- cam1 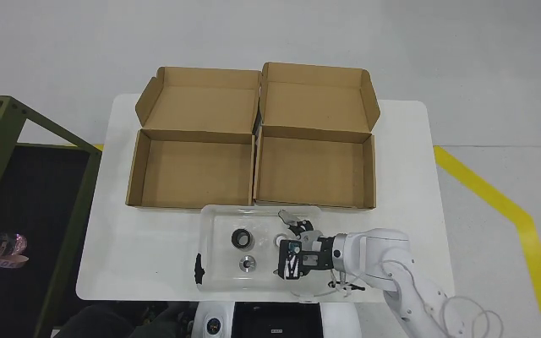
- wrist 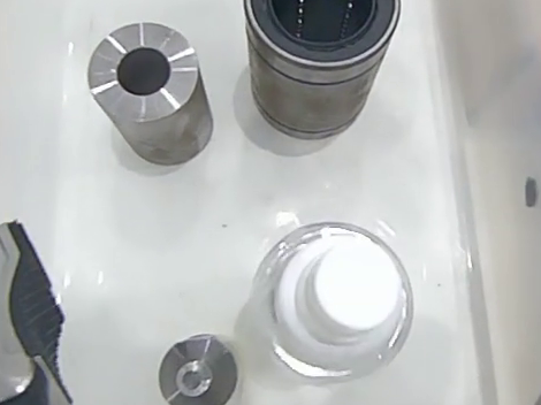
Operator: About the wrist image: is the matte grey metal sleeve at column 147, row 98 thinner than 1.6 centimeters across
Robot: nope
